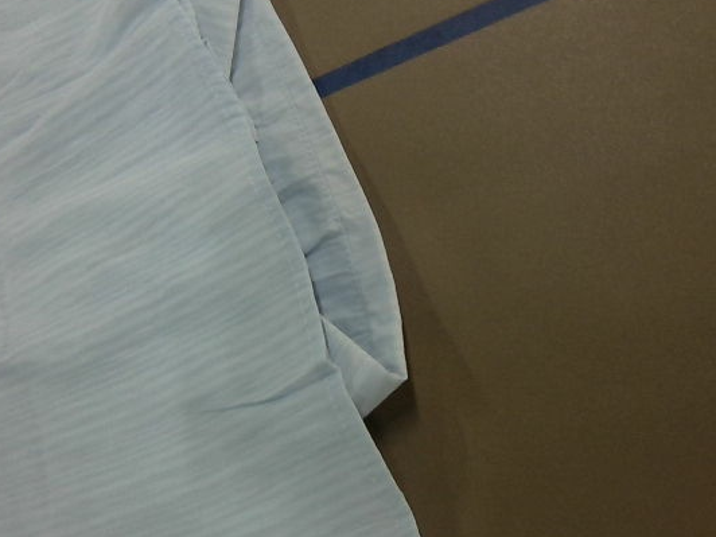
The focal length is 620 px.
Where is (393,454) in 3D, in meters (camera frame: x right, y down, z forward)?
(0.013, 0.067, 0.223)

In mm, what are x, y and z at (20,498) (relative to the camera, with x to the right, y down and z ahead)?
(-147, 101, 273)

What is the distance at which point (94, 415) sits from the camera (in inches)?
10.47

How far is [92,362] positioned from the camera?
271mm

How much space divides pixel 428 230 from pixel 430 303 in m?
0.028

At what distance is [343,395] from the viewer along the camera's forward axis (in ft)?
0.739

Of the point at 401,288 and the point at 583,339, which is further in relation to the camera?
the point at 401,288

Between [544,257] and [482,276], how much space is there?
0.074ft

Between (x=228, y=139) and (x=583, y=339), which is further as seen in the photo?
(x=228, y=139)

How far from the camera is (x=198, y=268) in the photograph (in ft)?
0.859

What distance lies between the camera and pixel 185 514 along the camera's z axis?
9.57 inches

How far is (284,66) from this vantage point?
0.881 feet

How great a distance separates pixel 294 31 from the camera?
27.2 cm

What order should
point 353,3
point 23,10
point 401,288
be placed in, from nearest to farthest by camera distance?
point 401,288 → point 353,3 → point 23,10

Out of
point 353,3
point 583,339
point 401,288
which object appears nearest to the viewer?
point 583,339

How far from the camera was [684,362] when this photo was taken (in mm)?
197

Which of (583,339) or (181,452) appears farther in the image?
(181,452)

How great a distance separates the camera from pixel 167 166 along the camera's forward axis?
0.277 meters

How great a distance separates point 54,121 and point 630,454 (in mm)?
290

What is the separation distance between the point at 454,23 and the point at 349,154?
6.6 centimetres

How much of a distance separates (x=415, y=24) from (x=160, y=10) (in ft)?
0.421

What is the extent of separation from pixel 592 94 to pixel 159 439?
212 millimetres

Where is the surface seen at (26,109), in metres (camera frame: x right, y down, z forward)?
(-0.167, -0.080, 0.319)
